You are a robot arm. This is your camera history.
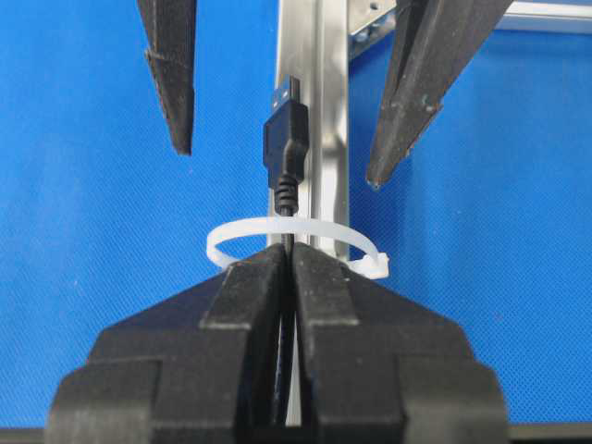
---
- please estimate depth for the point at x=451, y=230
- Depth: 24.2 cm.
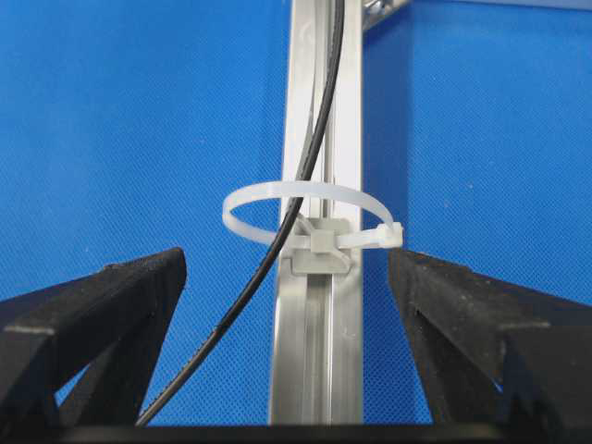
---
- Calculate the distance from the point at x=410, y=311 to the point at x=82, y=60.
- Just about 19.9 cm.
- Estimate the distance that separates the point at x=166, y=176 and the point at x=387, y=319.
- Approximately 10.4 cm.
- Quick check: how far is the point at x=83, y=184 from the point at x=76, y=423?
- I get 14.3 cm.
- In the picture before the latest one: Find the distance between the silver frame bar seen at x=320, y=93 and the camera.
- I'd say 24.3 cm.
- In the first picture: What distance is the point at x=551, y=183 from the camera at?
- Close to 25.2 cm.
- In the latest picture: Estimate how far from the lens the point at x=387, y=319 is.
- It's about 22.1 cm away.
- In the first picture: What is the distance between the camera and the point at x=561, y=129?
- Around 26.4 cm.
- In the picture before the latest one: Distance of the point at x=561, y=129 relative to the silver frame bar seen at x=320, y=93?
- Just about 10.9 cm.
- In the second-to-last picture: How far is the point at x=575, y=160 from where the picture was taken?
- Maybe 25.7 cm.
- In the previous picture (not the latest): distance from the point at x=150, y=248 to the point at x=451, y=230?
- My estimate is 12.0 cm.
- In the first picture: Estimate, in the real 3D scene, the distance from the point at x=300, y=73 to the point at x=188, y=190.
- Somewhere around 6.6 cm.
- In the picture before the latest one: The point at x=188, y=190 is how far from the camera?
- That's 24.7 cm.
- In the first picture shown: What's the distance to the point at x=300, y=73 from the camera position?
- Looks like 24.7 cm.
